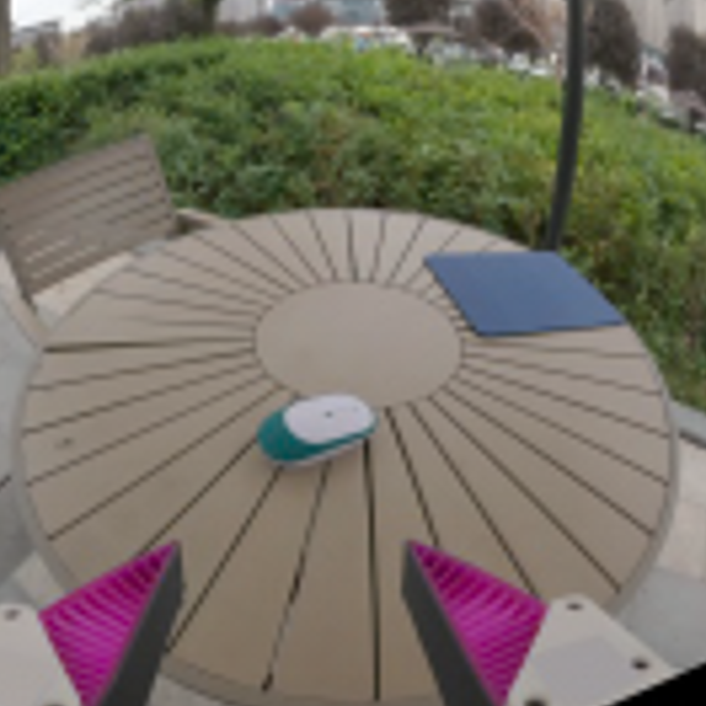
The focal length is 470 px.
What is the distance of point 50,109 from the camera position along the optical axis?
251.6 centimetres

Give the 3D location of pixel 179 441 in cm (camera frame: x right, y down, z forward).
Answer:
(-15.3, 7.8, 39.0)

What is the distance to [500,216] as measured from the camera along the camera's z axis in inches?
66.39

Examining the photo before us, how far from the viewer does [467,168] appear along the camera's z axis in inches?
67.43

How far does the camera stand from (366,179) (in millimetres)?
1963

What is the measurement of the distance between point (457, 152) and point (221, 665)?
1.887 m

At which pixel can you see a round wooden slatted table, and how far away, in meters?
(179, 500), 0.342 meters

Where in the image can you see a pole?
[569, 45]

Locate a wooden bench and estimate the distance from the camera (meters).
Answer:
(82,211), 0.955 meters

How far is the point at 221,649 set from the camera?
0.823 feet

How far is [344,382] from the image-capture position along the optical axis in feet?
1.523

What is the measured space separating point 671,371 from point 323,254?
165.8cm

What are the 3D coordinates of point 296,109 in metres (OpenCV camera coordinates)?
(-0.244, -1.207, 2.084)

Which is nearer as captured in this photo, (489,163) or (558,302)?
(558,302)

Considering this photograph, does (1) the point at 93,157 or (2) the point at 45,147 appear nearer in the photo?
(1) the point at 93,157

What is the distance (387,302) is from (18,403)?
45.3cm

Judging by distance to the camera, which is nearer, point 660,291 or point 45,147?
point 660,291

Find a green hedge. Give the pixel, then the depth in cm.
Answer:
(339,125), 198.7 cm

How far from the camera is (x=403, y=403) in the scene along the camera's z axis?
444 mm

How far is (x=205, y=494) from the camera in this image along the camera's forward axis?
13.72 inches

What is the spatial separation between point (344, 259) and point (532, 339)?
0.955 feet
